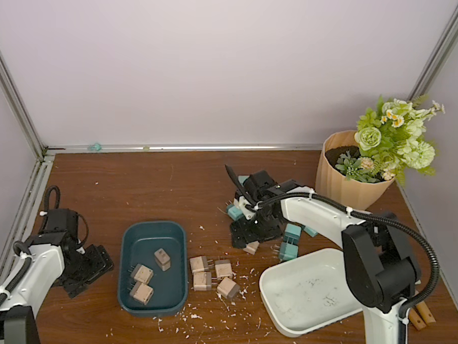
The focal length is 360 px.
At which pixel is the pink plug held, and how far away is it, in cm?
(142, 272), 91.6 cm
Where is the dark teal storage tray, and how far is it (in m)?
(141, 241), 0.995 m
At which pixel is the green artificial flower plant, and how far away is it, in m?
(389, 138), 0.871 m
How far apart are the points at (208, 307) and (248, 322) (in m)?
0.101
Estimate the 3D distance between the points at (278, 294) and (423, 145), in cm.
49.3
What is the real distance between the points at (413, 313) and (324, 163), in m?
0.410
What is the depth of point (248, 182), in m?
0.850
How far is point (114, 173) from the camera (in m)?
1.183
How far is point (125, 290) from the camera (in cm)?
89.5
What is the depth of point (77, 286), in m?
0.795
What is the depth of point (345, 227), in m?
0.574
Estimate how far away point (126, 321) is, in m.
0.875
